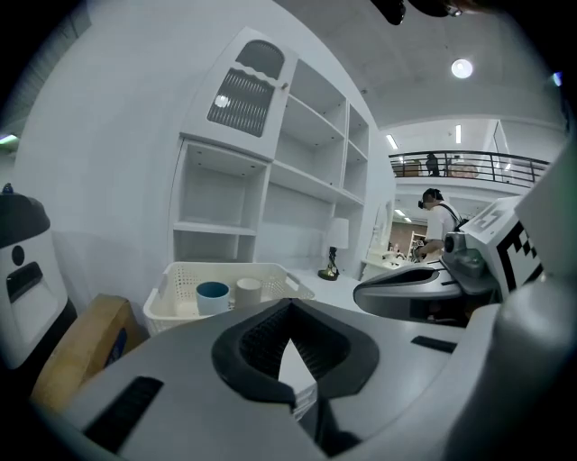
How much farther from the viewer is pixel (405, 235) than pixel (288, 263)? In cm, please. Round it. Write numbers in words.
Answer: three hundred thirty-seven centimetres
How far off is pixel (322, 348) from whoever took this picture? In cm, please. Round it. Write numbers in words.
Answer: seven centimetres
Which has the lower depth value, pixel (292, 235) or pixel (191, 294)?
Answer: pixel (191, 294)
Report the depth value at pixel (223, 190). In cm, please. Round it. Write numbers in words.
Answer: fifty-seven centimetres
